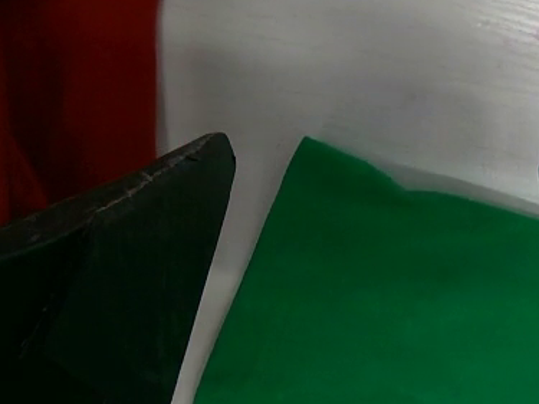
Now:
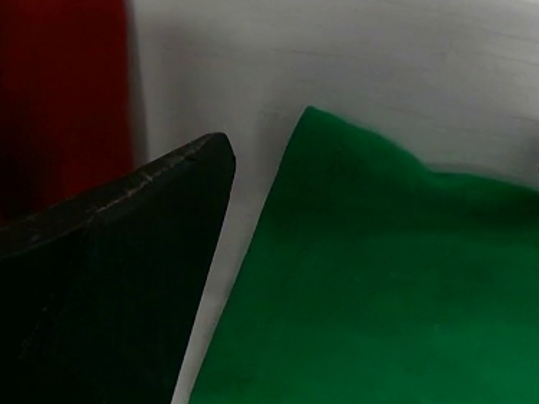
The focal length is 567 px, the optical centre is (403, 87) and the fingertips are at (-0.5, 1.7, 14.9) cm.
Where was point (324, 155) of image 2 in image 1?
[317, 177]
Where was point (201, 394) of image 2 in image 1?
[206, 388]
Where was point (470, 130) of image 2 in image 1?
[437, 156]
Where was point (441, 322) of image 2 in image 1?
[417, 319]
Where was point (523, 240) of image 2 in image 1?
[486, 248]
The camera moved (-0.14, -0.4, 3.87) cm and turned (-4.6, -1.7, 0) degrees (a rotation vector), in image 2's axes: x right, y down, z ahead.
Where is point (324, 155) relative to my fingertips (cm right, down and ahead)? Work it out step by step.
Same point in image 1: (317, 177)
Lens distortion: small
With the camera's turn undone = (317, 177) rotated by (4.6, 1.7, 0) degrees = (335, 131)
Disparity in y = 131 - 155 = -24 px
Pixels from centre = 131 - 87 = 44 px
Depth = (focal length * move down - pixels from centre * move ahead) / disparity = (567 * (-0.4) - 44 * 3.87) / (-24) = (-226.8 - 170.28) / (-24) = -397.08 / (-24) = 16.5 cm
Right of the camera = (x - centre x) * depth / focal length = (324 - 403) * 16.5 / 567 = -2.3 cm
Down from the camera = (y - centre y) * depth / focal length = (155 - 87) * 16.5 / 567 = 2.0 cm
From the fingertips = (right, down, depth) - fingertips = (-2.3, 2.0, 16.5) - (-0.5, 1.7, 14.9) = (-1.8, 0.3, 1.6) cm
Between the fingers? maybe
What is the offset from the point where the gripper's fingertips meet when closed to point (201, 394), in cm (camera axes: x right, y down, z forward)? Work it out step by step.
Same point in image 1: (206, 388)
Lens distortion: small
With the camera's turn undone = (206, 388) rotated by (4.6, 1.7, 0) degrees = (232, 329)
Disparity in y = 329 - 394 = -65 px
Pixels from centre = 329 - 87 = 242 px
Depth = (focal length * move down - pixels from centre * move ahead) / disparity = (567 * (-0.4) - 242 * 3.87) / (-65) = (-226.8 - 936.54) / (-65) = -1163.34 / (-65) = 17.9 cm
Right of the camera ~ -6.4 cm
Down from the camera ~ 9.9 cm
From the fingertips = (right, down, depth) - fingertips = (-6.4, 9.9, 17.9) - (-0.5, 1.7, 14.9) = (-5.9, 8.2, 3.0) cm
Between the fingers? no
